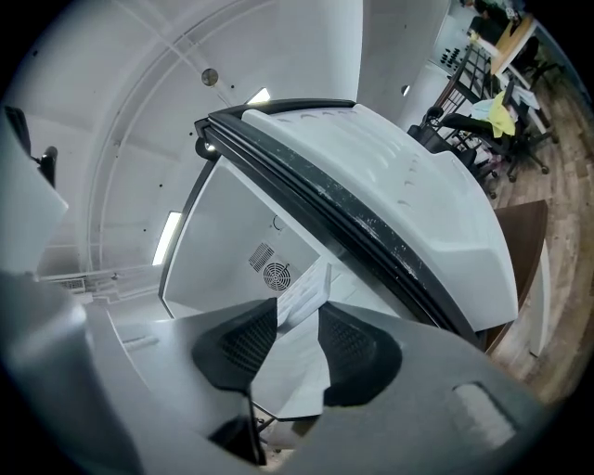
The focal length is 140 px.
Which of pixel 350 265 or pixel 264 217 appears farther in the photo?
pixel 264 217

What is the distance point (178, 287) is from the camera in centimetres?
26.1

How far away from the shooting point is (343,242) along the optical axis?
85 mm

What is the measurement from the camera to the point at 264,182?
4.04 inches

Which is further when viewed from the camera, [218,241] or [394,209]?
[218,241]

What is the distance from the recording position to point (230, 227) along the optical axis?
276 millimetres

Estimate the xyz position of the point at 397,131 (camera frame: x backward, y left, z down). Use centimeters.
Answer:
(-23.2, -22.6, -22.9)

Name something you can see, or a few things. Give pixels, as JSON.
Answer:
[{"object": "shelf", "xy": [311, 288]}]

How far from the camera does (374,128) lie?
227 mm

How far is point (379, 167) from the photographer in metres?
0.147

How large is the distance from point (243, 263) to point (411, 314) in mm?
403

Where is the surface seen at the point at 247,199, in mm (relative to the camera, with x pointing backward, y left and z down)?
(-252, 94, -63)

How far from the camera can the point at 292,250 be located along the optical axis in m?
0.353

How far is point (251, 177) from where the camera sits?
11.1 cm

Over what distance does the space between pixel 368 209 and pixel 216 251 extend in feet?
1.044

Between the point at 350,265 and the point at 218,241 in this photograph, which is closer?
the point at 350,265

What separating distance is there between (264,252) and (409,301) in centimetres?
34.7

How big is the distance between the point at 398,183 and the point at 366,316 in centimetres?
15.3
